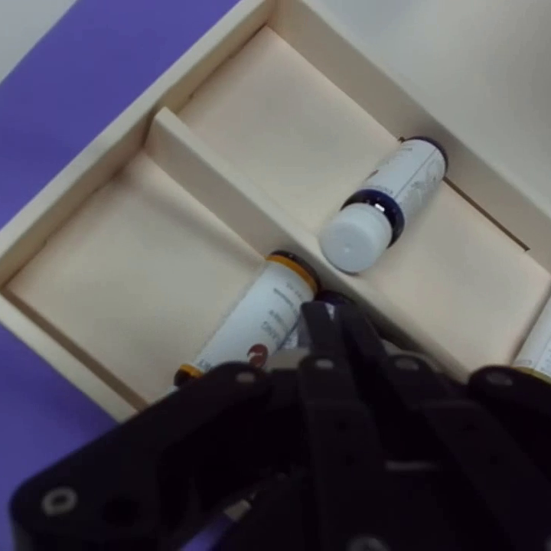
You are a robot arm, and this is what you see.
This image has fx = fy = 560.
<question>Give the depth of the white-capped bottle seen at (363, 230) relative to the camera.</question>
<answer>I'd estimate 202 millimetres.</answer>
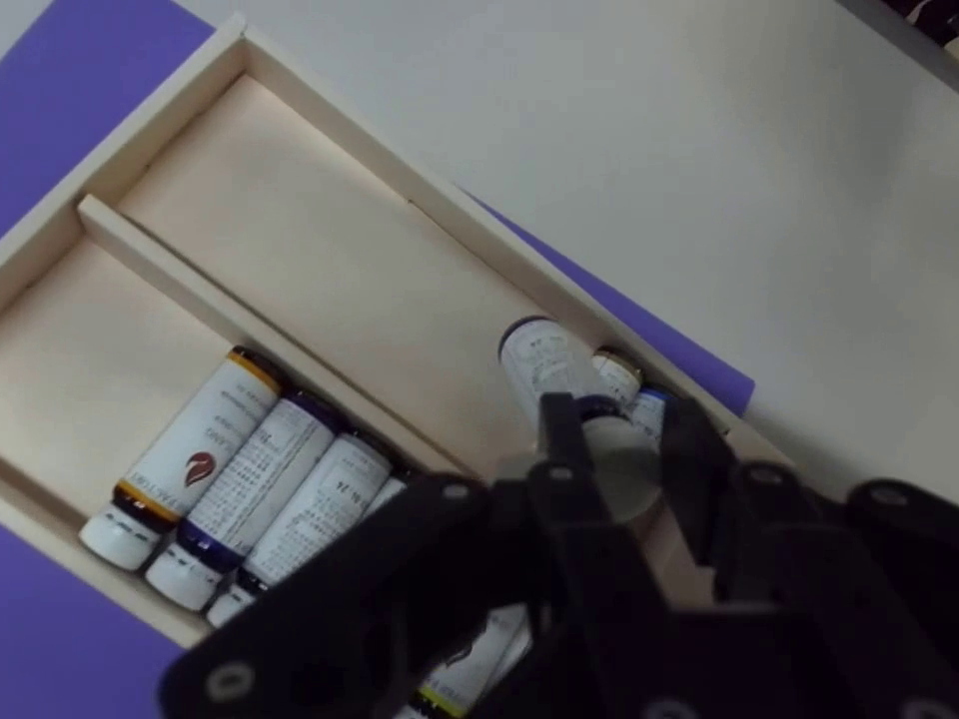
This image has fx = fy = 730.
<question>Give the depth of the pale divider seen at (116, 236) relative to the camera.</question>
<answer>I'd estimate 241 millimetres.</answer>
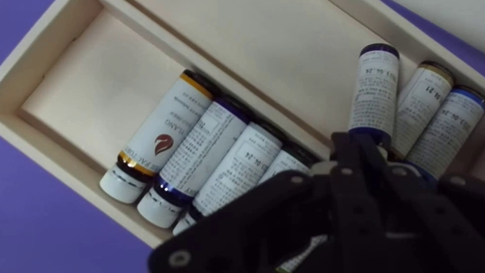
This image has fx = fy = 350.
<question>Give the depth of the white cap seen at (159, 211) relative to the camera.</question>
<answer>I'd estimate 190 millimetres.</answer>
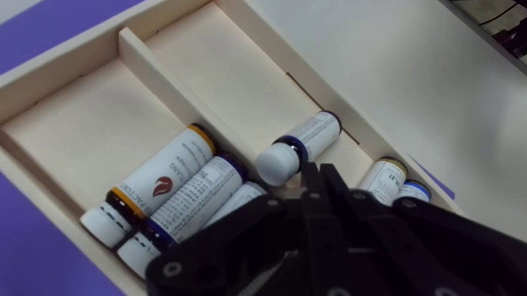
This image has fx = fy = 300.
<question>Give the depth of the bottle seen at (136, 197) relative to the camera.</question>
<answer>I'd estimate 151 millimetres.</answer>
